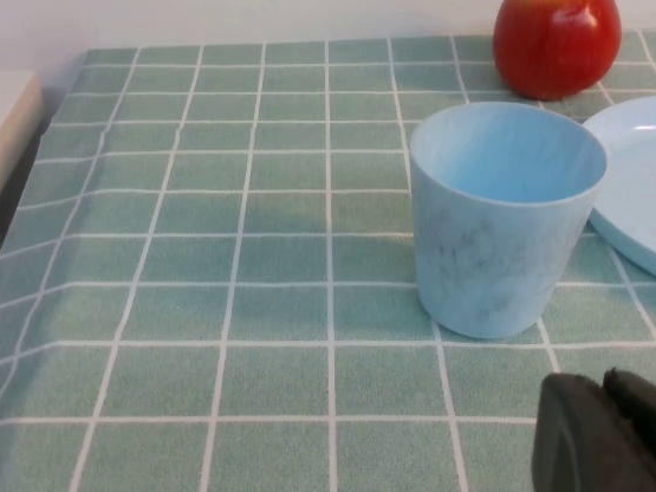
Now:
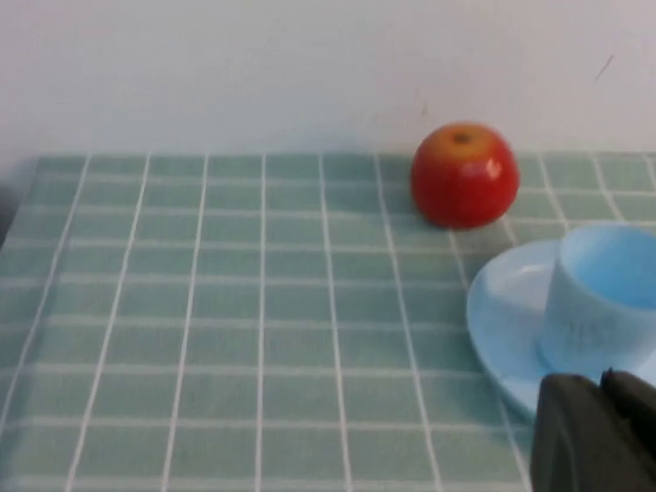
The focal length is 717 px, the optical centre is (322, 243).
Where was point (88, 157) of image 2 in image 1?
[138, 50]
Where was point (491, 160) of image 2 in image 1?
[589, 3]
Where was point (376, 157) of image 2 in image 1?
[451, 37]
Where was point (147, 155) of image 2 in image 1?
[200, 47]
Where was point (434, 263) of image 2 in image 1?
hidden
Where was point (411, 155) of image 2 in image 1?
[492, 34]
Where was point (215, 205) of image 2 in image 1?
[274, 88]
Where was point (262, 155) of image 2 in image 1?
[325, 42]
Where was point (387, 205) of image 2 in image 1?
[466, 80]
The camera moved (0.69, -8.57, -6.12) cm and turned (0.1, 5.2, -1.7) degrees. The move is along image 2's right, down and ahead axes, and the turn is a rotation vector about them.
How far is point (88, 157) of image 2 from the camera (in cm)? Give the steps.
In image 1: (138, 50)
Lens distortion: small
Without the rotation = (138, 50) rotated by (-0.1, -5.2, 1.7) degrees = (73, 40)
Parallax in y = 40 - 157 = -117 px
Pixels from centre = 40 - 243 = -203 px
Depth = (focal length * move down - pixels from centre * move ahead) / parallax = (717 * (-8.57) - (-203) * (-6.12)) / (-117) = (-6144.69 - 1242.36) / (-117) = -7387.05 / (-117) = 63.1 cm
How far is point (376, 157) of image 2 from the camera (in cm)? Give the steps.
In image 1: (451, 37)
Lens distortion: small
Without the rotation = (451, 37) rotated by (-0.1, -5.2, 1.7) degrees = (391, 44)
Parallax in y = 44 - 157 = -113 px
Pixels from centre = 44 - 243 = -199 px
Depth = (focal length * move down - pixels from centre * move ahead) / parallax = (717 * (-8.57) - (-199) * (-6.12)) / (-113) = (-6144.69 - 1217.88) / (-113) = -7362.57 / (-113) = 65.2 cm
